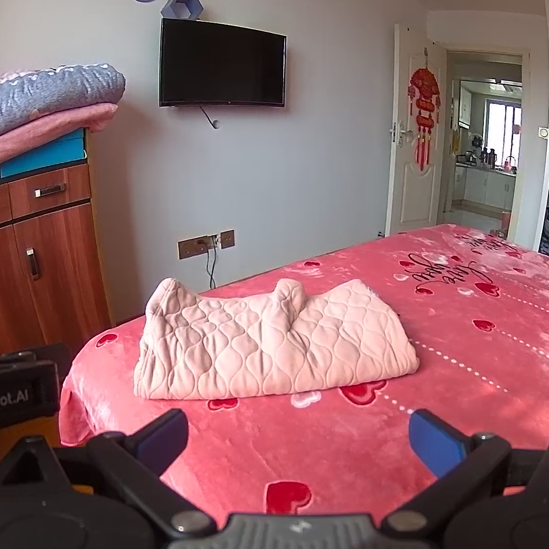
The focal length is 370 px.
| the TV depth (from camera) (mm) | 1219 |
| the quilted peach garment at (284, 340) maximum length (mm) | 403 |
